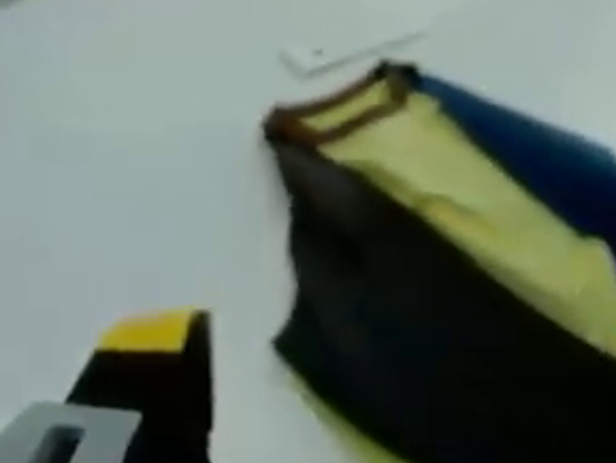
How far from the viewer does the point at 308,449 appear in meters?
0.229

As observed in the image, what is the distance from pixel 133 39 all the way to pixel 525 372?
0.548 metres

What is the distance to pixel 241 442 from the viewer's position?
23.4 centimetres

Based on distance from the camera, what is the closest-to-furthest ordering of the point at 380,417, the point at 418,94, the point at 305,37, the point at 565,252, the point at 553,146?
the point at 380,417, the point at 565,252, the point at 553,146, the point at 418,94, the point at 305,37

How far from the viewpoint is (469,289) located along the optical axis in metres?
0.264

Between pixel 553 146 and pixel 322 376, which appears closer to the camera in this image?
pixel 322 376

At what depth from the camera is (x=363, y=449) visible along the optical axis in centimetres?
22.2

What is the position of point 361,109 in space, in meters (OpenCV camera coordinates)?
(0.045, -0.104, 0.379)

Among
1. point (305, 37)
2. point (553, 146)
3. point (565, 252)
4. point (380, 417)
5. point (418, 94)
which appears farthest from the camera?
point (305, 37)

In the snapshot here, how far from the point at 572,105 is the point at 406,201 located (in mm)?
212

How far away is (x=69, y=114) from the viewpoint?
1.408ft

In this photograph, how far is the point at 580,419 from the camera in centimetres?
20.0

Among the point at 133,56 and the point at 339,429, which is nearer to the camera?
the point at 339,429

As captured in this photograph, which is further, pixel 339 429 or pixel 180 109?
pixel 180 109

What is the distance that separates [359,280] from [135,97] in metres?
0.311

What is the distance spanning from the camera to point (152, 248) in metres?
0.319

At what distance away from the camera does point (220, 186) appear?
0.350 meters

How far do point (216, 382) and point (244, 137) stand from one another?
0.209 meters

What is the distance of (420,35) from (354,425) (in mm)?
411

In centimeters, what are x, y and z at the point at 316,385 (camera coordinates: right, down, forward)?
(0.1, 8.3, 23.5)

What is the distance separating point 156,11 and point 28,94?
0.218m

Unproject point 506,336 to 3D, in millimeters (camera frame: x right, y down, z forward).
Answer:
(109, 65, 241)

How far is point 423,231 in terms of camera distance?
0.957 ft
